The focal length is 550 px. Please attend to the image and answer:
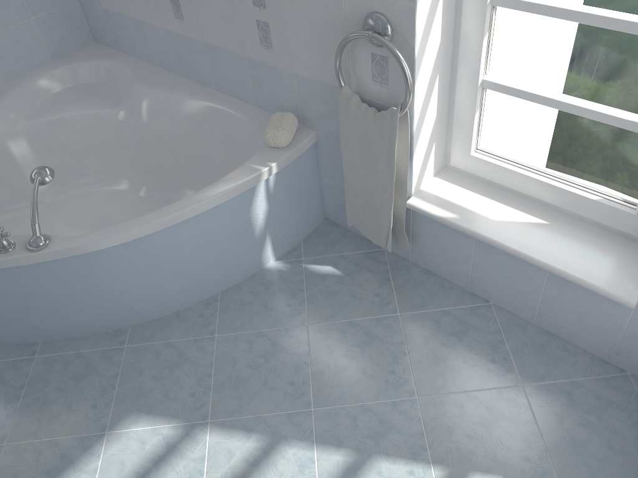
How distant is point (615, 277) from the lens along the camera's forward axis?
1.59 metres

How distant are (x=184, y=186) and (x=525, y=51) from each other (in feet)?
5.16

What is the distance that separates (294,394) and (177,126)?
1302 mm

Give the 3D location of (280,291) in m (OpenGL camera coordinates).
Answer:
(-0.15, -0.20, -2.12)

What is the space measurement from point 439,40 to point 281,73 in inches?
24.5

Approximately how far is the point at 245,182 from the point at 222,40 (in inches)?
24.7

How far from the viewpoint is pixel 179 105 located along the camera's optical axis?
2.40 m

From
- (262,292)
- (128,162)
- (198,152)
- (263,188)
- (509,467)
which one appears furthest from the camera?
(128,162)

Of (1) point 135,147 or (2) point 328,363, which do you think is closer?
(2) point 328,363

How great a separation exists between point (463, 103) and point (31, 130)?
1.95 m

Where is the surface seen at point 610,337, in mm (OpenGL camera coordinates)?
(897, -304, -1702)

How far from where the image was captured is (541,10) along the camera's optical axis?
1.46m

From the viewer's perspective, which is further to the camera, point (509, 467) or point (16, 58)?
point (16, 58)

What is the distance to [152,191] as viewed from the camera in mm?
2583

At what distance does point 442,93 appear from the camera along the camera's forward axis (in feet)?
5.87

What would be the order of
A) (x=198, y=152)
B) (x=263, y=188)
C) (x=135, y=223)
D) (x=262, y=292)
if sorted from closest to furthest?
(x=135, y=223) → (x=263, y=188) → (x=262, y=292) → (x=198, y=152)

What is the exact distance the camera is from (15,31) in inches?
102

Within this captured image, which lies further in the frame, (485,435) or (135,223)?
(135,223)

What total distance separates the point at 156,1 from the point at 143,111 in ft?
1.51

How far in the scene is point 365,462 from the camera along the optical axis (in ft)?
5.32

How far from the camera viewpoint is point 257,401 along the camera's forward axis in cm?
180

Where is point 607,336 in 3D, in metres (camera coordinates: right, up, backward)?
(0.89, -0.30, -1.71)

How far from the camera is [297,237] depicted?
228cm
